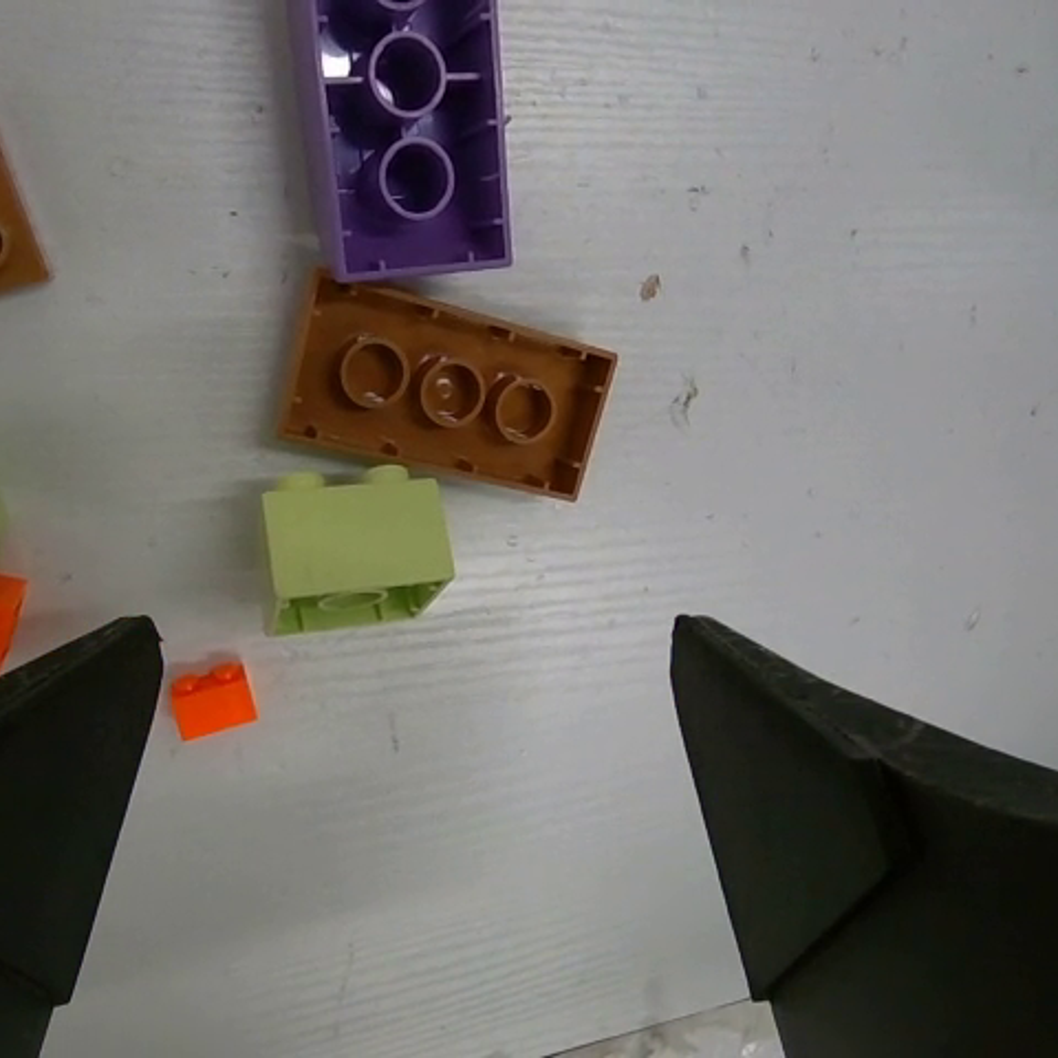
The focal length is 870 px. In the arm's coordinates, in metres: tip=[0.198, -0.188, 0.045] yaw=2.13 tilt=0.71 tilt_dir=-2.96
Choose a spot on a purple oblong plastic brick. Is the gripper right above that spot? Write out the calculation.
Purple oblong plastic brick: pixel (400, 76)
Going straight down, the gripper lands at: (385, 606)
Gap right in the image ≈ 0.004 m
Gap up in the image ≈ 0.093 m
Image right, in the arm's axes = (cos(yaw), sin(yaw)) = (cos(2.13), sin(2.13)) = (-0.531, 0.848)
Image up, in the arm's axes = (-sin(yaw), cos(yaw)) = (-0.848, -0.531)
Move = gap right × image right + gap up × image up = 0.004 × (-0.531, 0.848) + 0.093 × (-0.848, -0.531) = (-0.081, -0.046) m
Target = tip + move = (0.198, -0.188) + (-0.081, -0.046) = (0.117, -0.234) m
Length of the move = √((-0.081)² + (-0.046)²) = 0.093 m
Lined up (within 0.02 m)? 0.093 ≥ 0.02, so no
